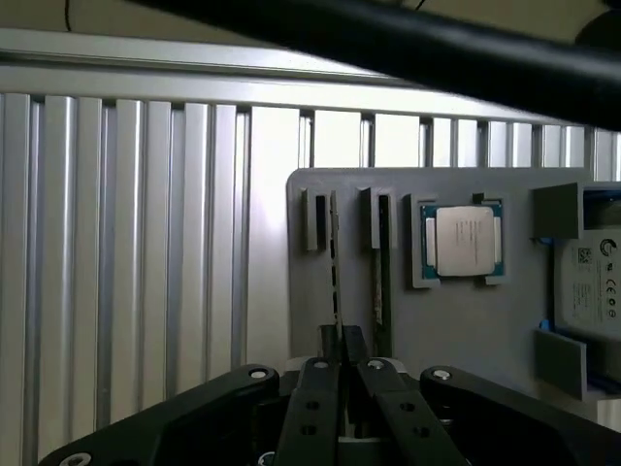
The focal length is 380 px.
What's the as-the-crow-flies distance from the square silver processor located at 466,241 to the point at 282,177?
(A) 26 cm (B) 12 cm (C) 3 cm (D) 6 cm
(B) 12 cm
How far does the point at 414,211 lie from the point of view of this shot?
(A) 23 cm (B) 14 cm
(A) 23 cm
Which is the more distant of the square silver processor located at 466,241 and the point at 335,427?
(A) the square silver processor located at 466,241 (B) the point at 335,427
(A) the square silver processor located at 466,241
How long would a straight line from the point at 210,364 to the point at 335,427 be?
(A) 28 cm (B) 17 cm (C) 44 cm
(B) 17 cm
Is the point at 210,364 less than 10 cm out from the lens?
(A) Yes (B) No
(B) No
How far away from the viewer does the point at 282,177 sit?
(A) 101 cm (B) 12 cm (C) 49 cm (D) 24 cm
(D) 24 cm
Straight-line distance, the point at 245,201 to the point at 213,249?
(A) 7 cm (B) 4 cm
(B) 4 cm
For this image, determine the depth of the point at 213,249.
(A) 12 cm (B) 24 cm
(B) 24 cm
